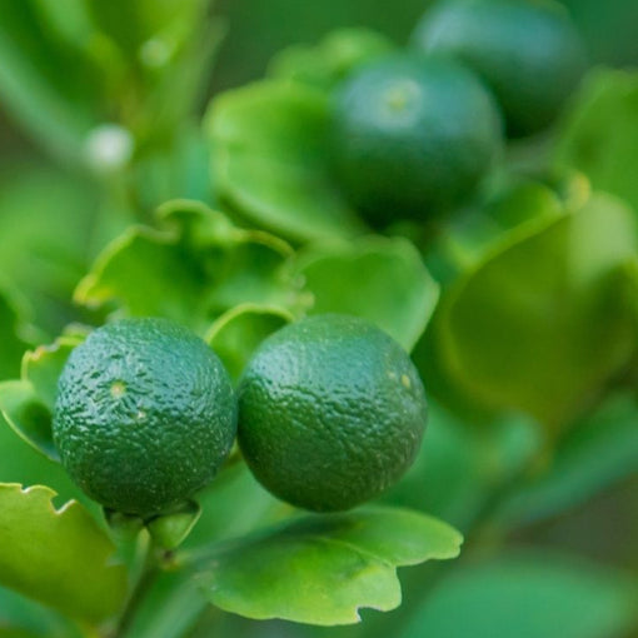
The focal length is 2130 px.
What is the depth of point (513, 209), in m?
0.374
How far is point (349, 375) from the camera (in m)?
0.301
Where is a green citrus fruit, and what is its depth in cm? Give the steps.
Location: (143, 414)
Endpoints: (133, 512), (153, 319)
Size in pixels = √((153 − 133)² + (512 − 319)²) = 194 px
Actual size ≈ 2.7 cm
Depth = focal length × actual size / size in pixels = 2130 × 2.7 / 194 = 29.6 cm
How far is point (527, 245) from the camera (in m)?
0.346
